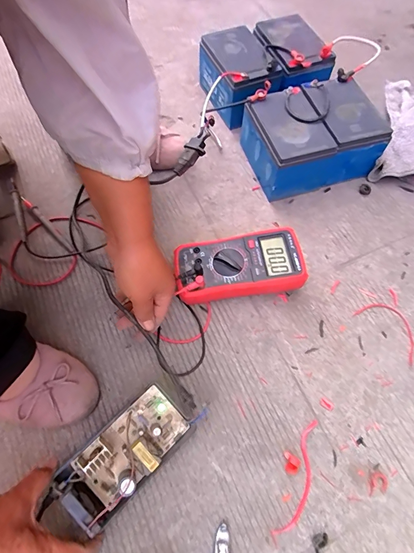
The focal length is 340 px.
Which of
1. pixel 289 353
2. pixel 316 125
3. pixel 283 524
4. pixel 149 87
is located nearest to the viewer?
pixel 149 87

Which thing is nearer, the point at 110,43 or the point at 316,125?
the point at 110,43

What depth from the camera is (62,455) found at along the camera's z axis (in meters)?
0.42

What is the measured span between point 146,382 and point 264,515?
0.21 meters

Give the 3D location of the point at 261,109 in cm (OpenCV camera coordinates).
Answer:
(8.9, -27.3, 55.8)

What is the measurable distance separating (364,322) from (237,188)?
12.11 inches

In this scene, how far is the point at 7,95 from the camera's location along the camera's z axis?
2.334 feet

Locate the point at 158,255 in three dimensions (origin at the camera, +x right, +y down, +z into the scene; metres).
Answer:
(-0.054, -0.023, 0.374)

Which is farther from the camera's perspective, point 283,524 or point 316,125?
point 316,125

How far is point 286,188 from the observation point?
58.1 cm

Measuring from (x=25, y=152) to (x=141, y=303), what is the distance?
454 mm

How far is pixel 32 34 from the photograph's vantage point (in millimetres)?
260

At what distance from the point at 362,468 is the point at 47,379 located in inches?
15.84

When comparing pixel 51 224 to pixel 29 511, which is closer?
pixel 29 511

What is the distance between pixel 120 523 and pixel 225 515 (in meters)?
0.12

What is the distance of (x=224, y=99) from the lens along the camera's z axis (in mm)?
643

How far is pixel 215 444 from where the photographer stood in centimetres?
42.9

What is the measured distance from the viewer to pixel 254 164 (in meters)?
0.61

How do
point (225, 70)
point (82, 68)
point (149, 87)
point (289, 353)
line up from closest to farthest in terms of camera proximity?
point (82, 68) < point (149, 87) < point (289, 353) < point (225, 70)

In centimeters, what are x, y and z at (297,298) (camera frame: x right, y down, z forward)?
(13.9, 3.4, 51.9)

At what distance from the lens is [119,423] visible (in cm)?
41.1

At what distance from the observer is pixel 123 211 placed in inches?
13.25

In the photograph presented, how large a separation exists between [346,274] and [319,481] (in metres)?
0.29
